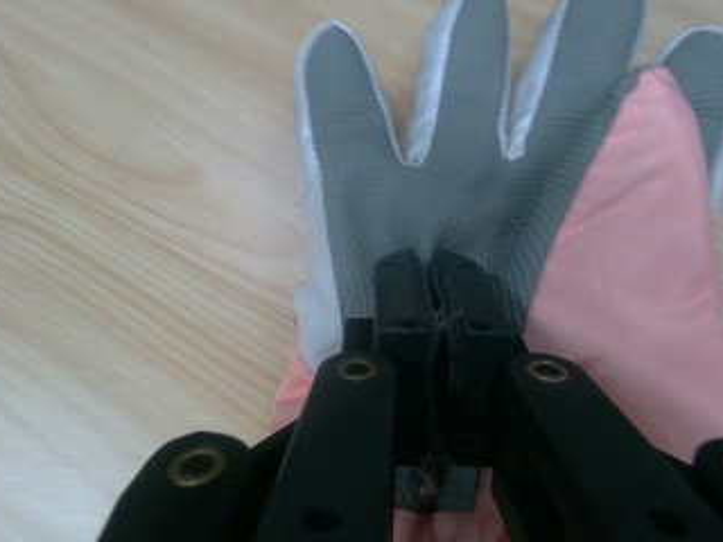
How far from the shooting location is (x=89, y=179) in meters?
0.160

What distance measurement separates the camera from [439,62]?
159 mm

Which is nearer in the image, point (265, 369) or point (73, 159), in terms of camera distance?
point (265, 369)

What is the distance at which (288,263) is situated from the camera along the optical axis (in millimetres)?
148

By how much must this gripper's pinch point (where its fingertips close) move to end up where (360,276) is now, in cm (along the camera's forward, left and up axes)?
(0.1, 1.2, 0.5)

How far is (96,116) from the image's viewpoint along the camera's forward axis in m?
0.170

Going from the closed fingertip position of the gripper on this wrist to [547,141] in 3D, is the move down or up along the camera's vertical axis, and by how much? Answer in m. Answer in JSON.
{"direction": "up", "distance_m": 0.045}

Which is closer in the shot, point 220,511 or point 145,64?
point 220,511

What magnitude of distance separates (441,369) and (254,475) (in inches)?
1.44

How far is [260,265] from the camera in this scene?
0.148m

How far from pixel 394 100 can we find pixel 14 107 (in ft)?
0.431

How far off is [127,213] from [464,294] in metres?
0.116

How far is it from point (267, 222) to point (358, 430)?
104 millimetres

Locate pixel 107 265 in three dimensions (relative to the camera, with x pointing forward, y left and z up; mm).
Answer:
(149, 76, 2)

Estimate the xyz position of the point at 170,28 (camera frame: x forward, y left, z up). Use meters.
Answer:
(0.184, 0.071, 0.091)

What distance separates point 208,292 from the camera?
0.476 feet

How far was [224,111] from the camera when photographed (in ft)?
0.557

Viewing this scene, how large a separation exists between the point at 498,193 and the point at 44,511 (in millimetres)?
145

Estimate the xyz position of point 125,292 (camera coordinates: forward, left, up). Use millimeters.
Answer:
(146, 69, -6)

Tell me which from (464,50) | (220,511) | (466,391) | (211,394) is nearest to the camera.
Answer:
(220,511)

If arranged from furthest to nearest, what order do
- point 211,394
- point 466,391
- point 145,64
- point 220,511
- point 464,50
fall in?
1. point 145,64
2. point 464,50
3. point 211,394
4. point 466,391
5. point 220,511

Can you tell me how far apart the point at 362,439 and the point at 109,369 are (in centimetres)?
10.6

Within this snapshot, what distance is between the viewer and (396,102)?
0.170m

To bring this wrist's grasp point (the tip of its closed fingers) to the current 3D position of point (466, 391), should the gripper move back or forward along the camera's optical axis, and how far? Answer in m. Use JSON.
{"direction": "back", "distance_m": 0.034}

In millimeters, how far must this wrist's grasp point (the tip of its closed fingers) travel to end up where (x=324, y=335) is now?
22

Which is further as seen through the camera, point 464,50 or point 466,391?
point 464,50

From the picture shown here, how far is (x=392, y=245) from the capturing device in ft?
0.406
